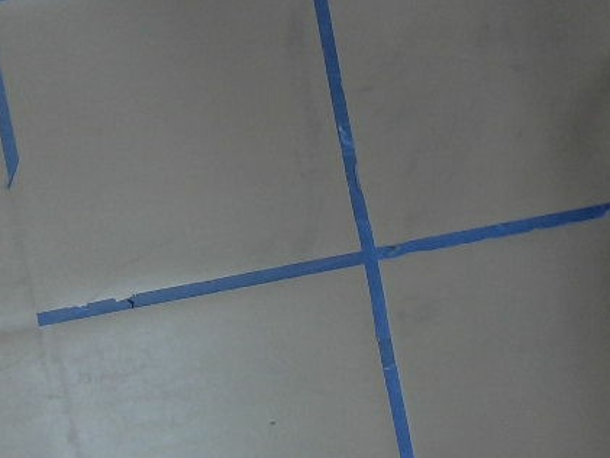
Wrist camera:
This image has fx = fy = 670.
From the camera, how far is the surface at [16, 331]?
51cm
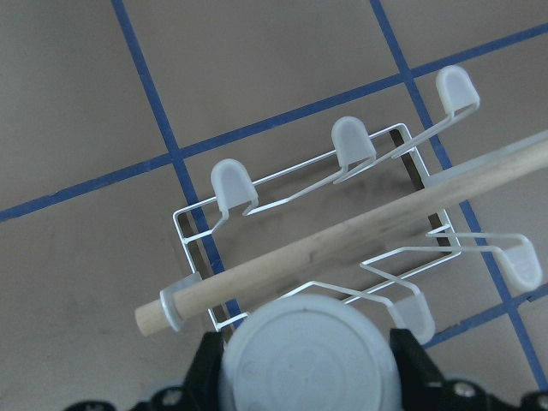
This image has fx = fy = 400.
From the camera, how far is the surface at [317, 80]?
38cm
